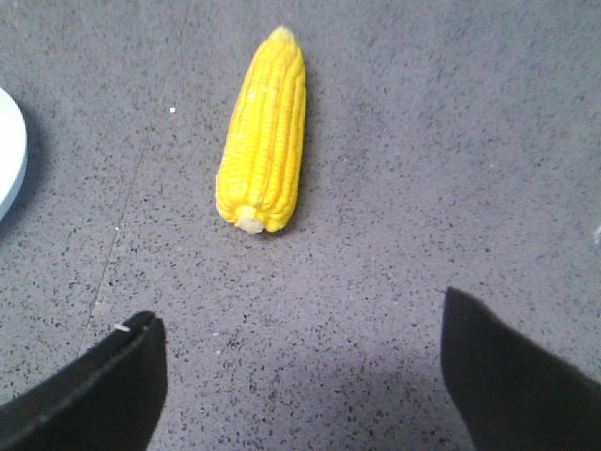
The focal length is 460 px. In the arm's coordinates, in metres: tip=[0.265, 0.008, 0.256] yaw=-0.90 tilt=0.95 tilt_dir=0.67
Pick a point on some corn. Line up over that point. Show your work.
Corn: at (263, 134)
Going straight down, the gripper lands at: (308, 436)
Error right in the picture ≈ -0.024 m
Error up in the picture ≈ 0.161 m
Picture right, in the arm's axes = (cos(yaw), sin(yaw)) = (cos(-0.90), sin(-0.90)) = (0.622, -0.783)
Picture up, in the arm's axes = (-sin(yaw), cos(yaw)) = (0.783, 0.622)
Move = error right * picture right + error up * picture up = -0.024 * (0.622, -0.783) + 0.161 * (0.783, 0.622) = (0.111, 0.119) m
Target = tip + move = (0.265, 0.008) + (0.111, 0.119) = (0.376, 0.127) m
Distance to move = sqrt(0.111^2 + 0.119^2) = 0.163 m
Already lined up (within 0.02 m)? 0.163 >= 0.02, so no
